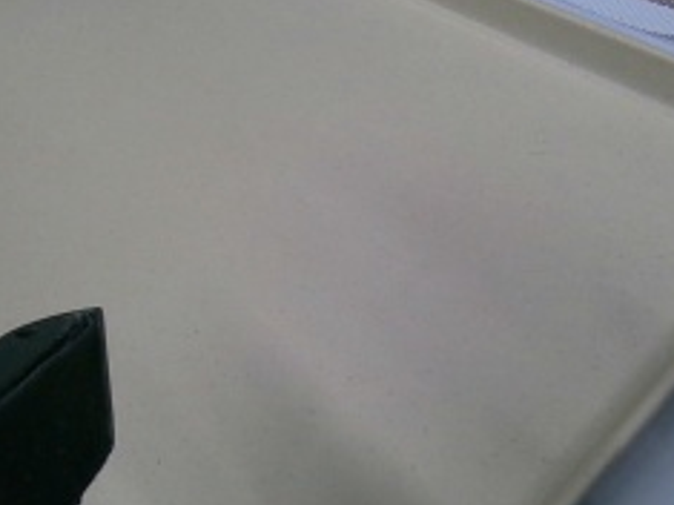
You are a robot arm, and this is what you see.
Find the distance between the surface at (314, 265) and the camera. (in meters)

0.168 meters

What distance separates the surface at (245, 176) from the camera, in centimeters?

19.2 centimeters

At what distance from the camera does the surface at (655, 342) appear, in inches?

5.4 inches

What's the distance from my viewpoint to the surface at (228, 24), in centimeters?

24.0 centimeters

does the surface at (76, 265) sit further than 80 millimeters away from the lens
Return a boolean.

true

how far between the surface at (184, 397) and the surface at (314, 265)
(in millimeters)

47 millimeters

